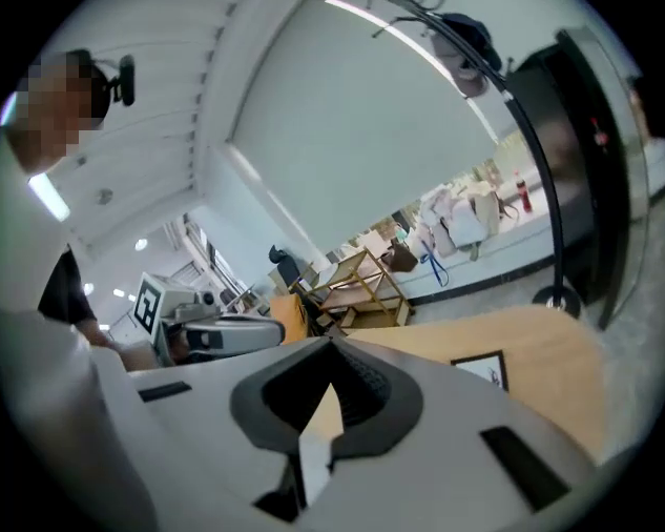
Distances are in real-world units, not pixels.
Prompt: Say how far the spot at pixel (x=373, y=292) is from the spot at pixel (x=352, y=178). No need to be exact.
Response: About 84 centimeters

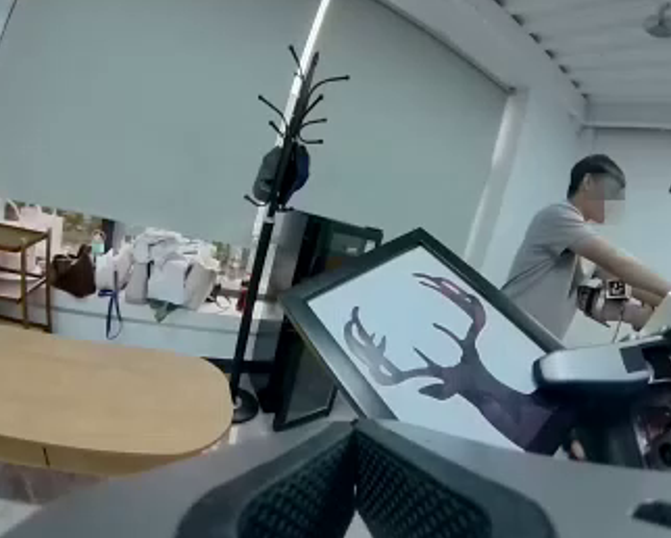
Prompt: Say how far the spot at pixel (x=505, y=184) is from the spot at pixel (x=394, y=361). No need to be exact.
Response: About 247 centimeters

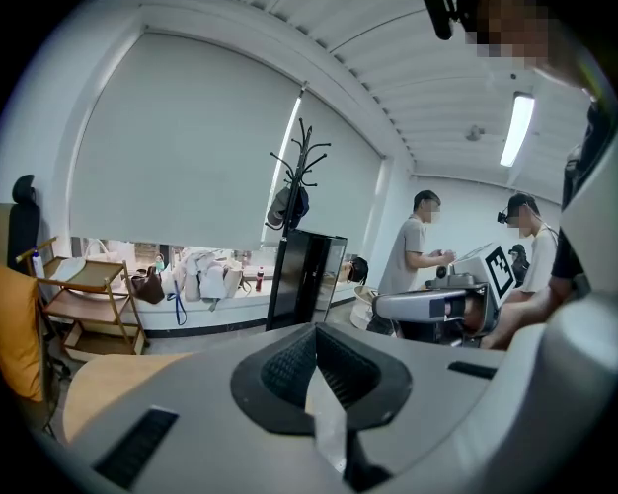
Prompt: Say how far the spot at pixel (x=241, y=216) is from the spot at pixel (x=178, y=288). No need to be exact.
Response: About 75 centimeters

